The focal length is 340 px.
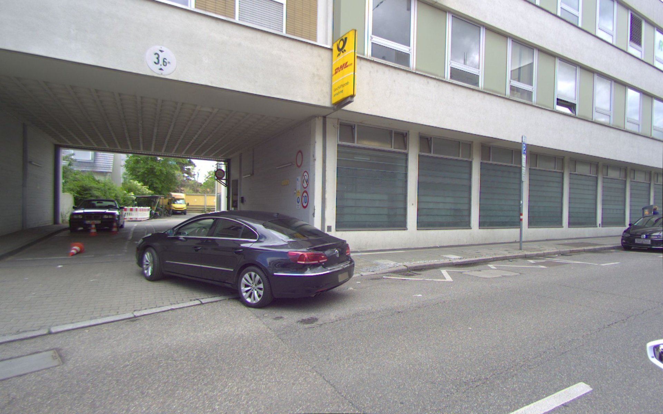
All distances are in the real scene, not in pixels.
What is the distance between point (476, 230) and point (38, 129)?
18.4 meters

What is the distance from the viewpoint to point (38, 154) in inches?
569

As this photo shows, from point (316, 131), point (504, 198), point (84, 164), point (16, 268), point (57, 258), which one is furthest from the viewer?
point (84, 164)

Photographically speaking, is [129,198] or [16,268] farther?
[129,198]

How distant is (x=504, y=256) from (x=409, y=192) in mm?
3695

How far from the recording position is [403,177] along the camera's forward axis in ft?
40.0

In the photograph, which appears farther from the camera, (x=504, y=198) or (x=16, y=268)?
(x=504, y=198)

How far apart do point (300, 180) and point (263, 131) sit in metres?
3.47

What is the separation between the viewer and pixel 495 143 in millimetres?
14540

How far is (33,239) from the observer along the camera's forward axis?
10.3 m

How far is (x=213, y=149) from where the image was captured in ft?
58.4

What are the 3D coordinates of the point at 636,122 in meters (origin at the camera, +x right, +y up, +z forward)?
(17.22, 4.78, 19.38)

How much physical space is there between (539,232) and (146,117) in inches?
683

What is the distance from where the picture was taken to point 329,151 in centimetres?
1057

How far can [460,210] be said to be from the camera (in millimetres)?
14054

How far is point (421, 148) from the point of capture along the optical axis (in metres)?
12.7

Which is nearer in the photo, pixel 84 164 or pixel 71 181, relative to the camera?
pixel 71 181

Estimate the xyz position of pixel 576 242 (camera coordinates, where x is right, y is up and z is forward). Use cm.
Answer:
(1044, -134, 1466)

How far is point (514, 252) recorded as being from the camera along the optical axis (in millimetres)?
11373

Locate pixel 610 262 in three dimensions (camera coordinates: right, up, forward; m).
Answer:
(8.27, -1.51, 10.17)

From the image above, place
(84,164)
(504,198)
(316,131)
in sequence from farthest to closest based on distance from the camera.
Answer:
(84,164) → (504,198) → (316,131)

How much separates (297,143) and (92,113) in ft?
22.0

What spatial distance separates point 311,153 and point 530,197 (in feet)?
37.3
